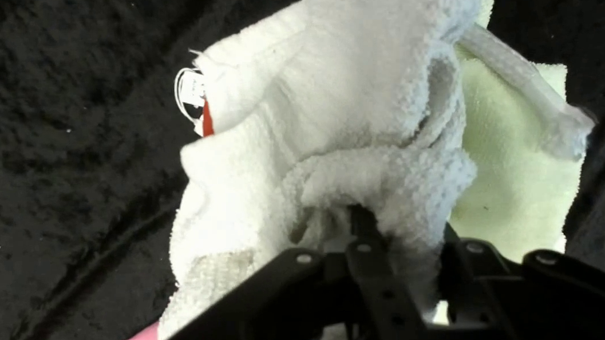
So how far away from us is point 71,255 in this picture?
28.6 centimeters
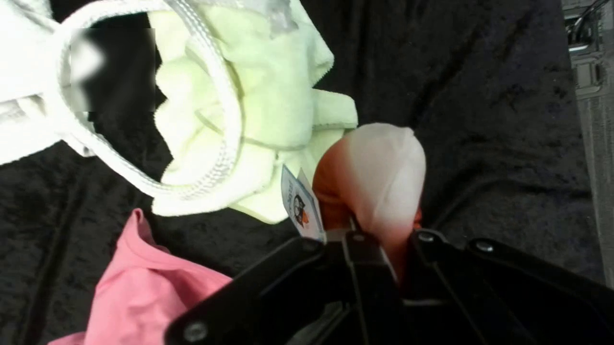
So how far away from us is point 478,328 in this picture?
7.7 centimeters
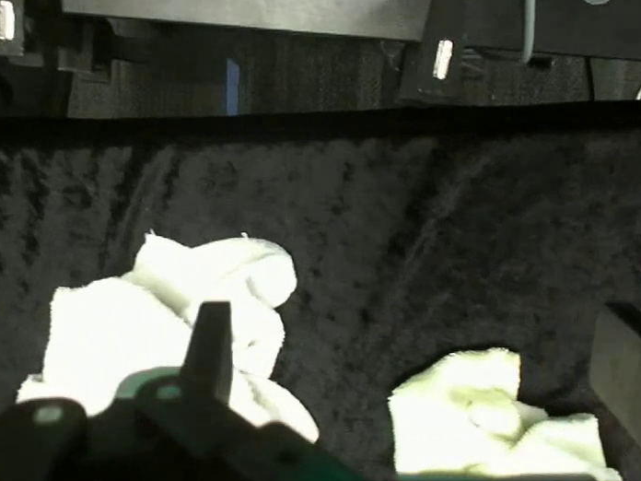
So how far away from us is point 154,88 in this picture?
146.6 centimeters
